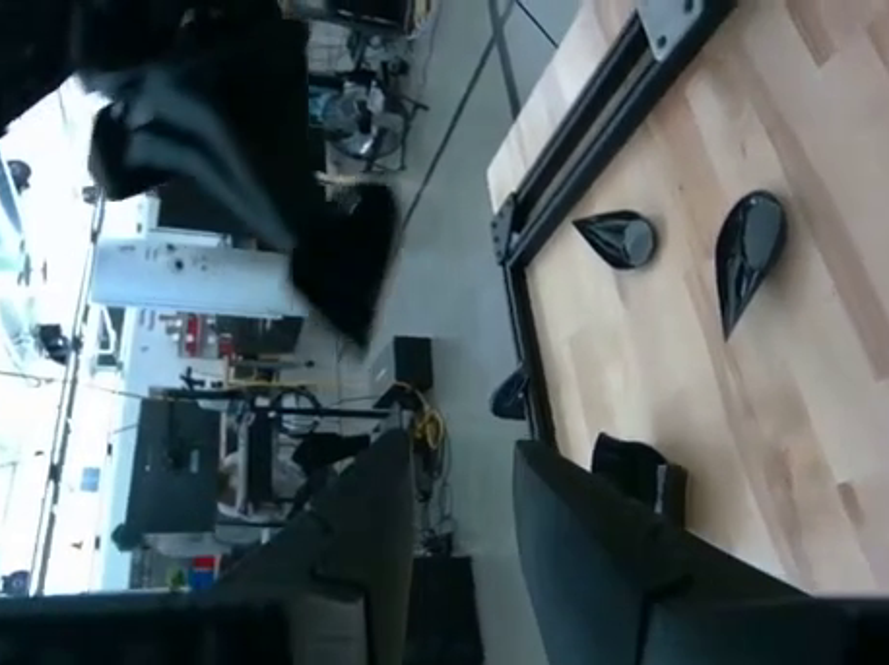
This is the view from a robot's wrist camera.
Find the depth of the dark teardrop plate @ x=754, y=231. 39.7 cm
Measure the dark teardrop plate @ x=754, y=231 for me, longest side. 7.2 cm
